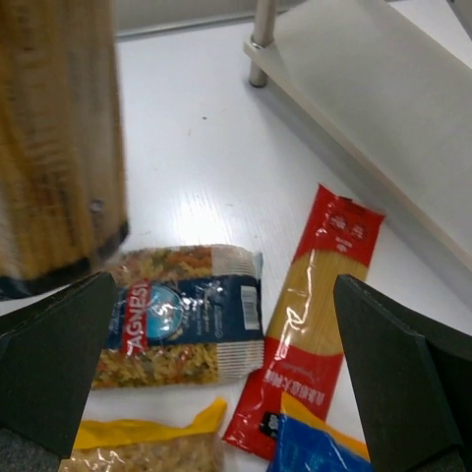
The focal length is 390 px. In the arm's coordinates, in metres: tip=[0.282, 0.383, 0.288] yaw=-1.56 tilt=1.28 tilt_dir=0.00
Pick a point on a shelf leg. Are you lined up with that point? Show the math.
Shelf leg: at (261, 29)
Where the gripper would land if lowered vertically: (220, 350)
Offset right in the image ≈ 0.038 m
Offset up in the image ≈ 0.360 m
Image right, in the arm's axes = (cos(yaw), sin(yaw)) = (cos(-1.56), sin(-1.56)) = (0.011, -1.000)
Image up, in the arm's axes = (-sin(yaw), cos(yaw)) = (1.000, 0.011)
Move = offset right × image right + offset up × image up = 0.038 × (0.011, -1.000) + 0.360 × (1.000, 0.011) = (0.360, -0.034) m
Goal = tip + move = (0.282, 0.383) + (0.360, -0.034) = (0.642, 0.349) m
Distance to move = √(0.360² + (-0.034)²) = 0.362 m
Lined up (within 0.02 m)? 0.362 ≥ 0.02, so no
